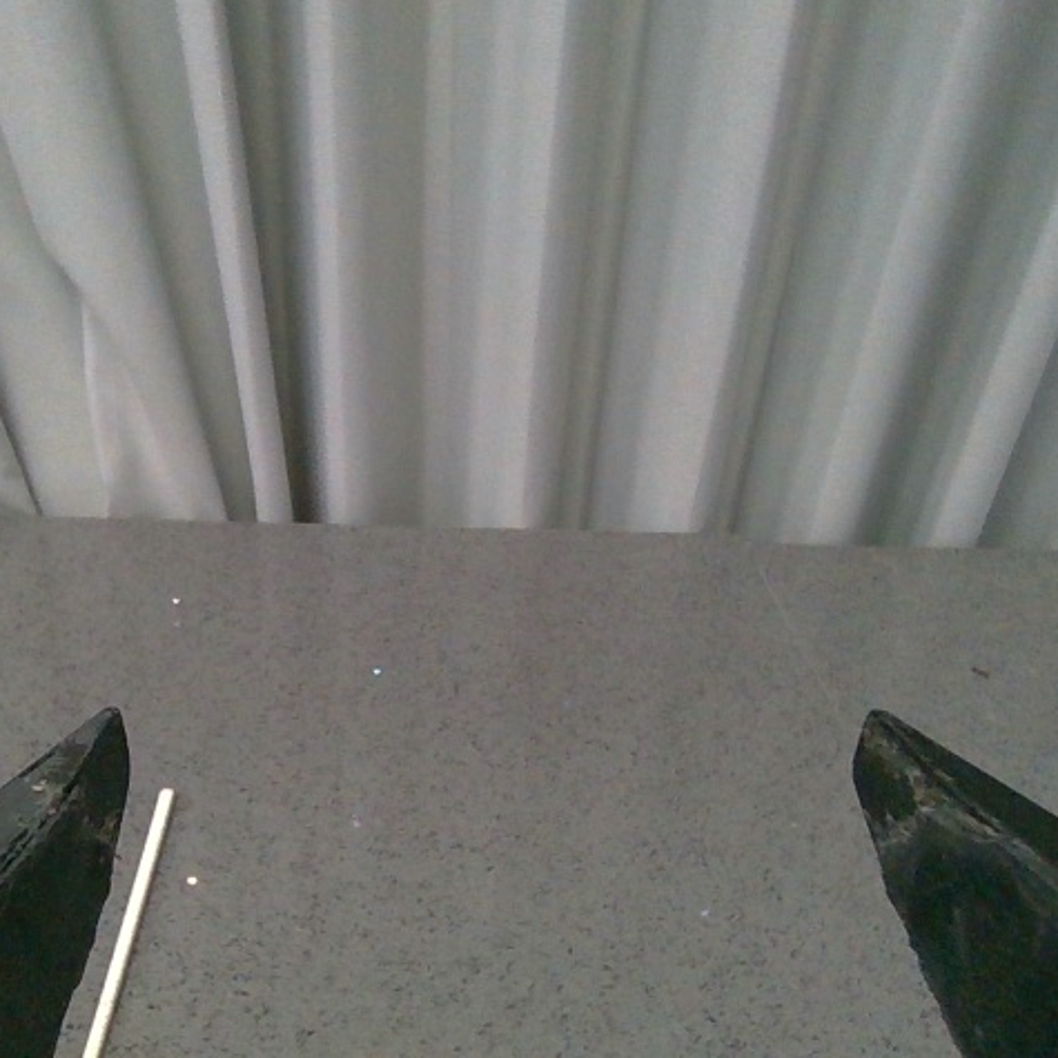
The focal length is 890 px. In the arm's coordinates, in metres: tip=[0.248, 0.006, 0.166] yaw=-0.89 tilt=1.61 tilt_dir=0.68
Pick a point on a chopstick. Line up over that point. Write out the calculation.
Chopstick: at (128, 927)
Where the gripper would land: below the picture
Gap right in the picture ≈ -0.135 m
Gap up in the picture ≈ 0.186 m
Picture right, in the arm's axes = (cos(yaw), sin(yaw)) = (cos(-0.89), sin(-0.89)) = (0.629, -0.777)
Picture up, in the arm's axes = (-sin(yaw), cos(yaw)) = (0.777, 0.629)
Move = gap right × picture right + gap up × picture up = -0.135 × (0.629, -0.777) + 0.186 × (0.777, 0.629) = (0.060, 0.222) m
New position = tip + move = (0.248, 0.006) + (0.060, 0.222) = (0.308, 0.228) m
Distance to move = √(0.060² + 0.222²) = 0.230 m
Lined up before moving (within 0.02 m)? 0.230 ≥ 0.02, so no
